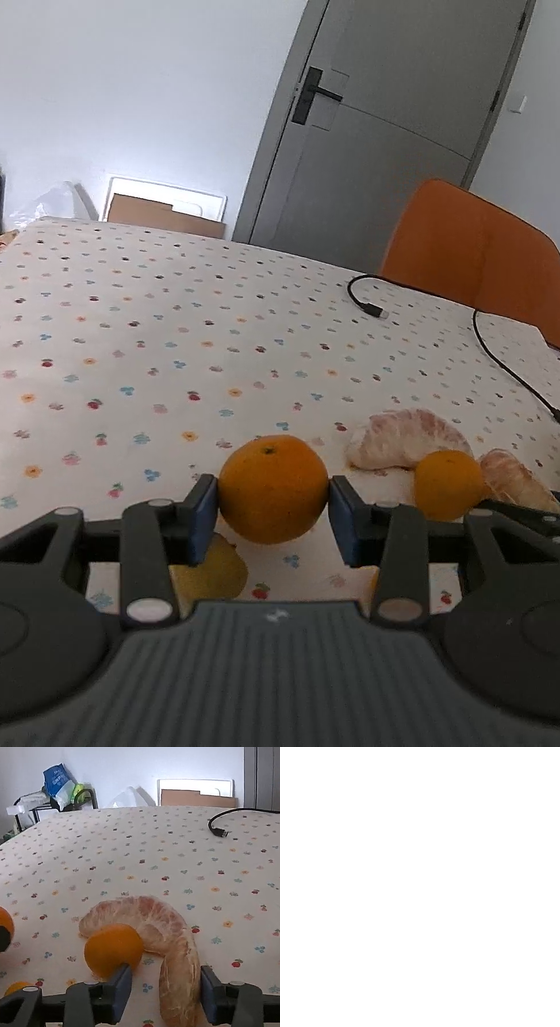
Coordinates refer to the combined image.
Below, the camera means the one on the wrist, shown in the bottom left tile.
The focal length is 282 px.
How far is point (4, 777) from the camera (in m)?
1.894
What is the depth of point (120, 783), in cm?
168.8
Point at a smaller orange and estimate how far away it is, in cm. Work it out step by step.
Location: (113, 950)
Edge pixels: (86, 963), (141, 939)
Size in the image = √((141 − 86)² + (963 − 939)²) = 60 px
Actual size ≈ 3.9 cm
Depth = focal length × actual size ÷ size in the image = 282 × 3.9 ÷ 60 = 18.3 cm
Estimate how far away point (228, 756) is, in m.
1.398
